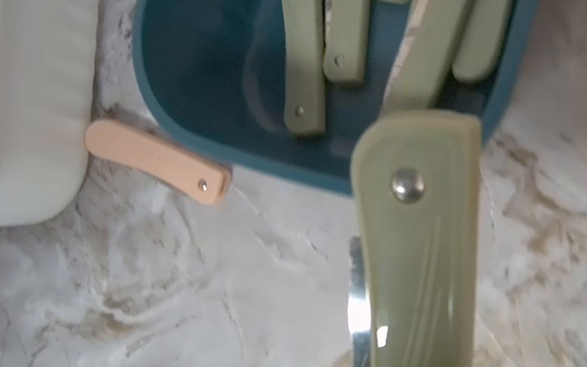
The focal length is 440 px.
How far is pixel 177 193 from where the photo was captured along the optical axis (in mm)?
286

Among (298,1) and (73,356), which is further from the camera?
(73,356)

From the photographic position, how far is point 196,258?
27.6 cm

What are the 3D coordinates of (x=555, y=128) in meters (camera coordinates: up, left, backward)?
(0.024, -0.119, -0.182)

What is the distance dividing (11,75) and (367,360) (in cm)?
24.9

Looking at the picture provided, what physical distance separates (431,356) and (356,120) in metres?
0.164

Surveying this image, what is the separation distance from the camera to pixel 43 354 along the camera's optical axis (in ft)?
1.074

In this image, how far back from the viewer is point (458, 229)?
0.243ft

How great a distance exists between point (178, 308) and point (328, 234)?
0.333 feet

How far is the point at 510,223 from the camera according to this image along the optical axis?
0.188 metres

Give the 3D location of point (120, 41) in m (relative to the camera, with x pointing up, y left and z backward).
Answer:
(0.081, 0.100, -0.317)

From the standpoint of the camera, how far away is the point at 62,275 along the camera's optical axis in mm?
325

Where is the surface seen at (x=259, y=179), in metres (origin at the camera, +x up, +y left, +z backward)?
(0.001, 0.015, -0.259)

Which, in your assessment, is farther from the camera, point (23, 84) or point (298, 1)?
point (23, 84)

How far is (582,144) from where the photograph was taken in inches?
6.88

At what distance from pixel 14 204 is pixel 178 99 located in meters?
0.128

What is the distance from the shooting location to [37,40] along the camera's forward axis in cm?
28.1

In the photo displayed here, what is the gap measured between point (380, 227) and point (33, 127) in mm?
251

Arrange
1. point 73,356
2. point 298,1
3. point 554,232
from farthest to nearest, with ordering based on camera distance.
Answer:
point 73,356
point 298,1
point 554,232

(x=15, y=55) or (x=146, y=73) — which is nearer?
(x=146, y=73)

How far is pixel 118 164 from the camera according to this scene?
310 mm

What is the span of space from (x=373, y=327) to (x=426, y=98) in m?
0.135

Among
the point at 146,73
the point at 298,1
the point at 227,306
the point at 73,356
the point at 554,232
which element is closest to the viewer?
the point at 554,232
